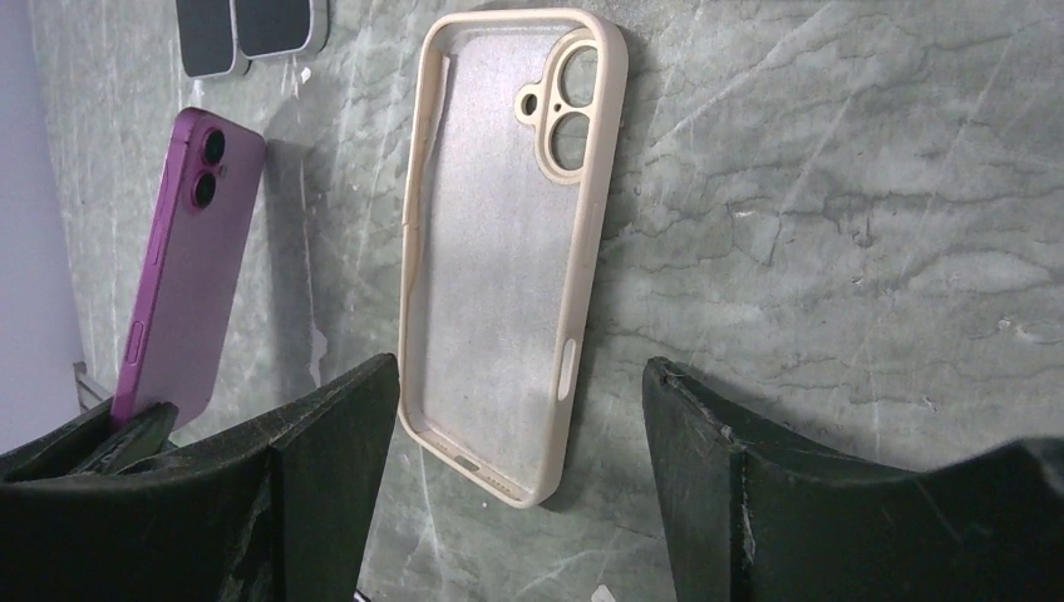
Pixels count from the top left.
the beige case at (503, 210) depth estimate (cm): 17.5
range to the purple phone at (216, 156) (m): 0.222
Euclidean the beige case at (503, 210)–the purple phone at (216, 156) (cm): 13.4
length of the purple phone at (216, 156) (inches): 4.8
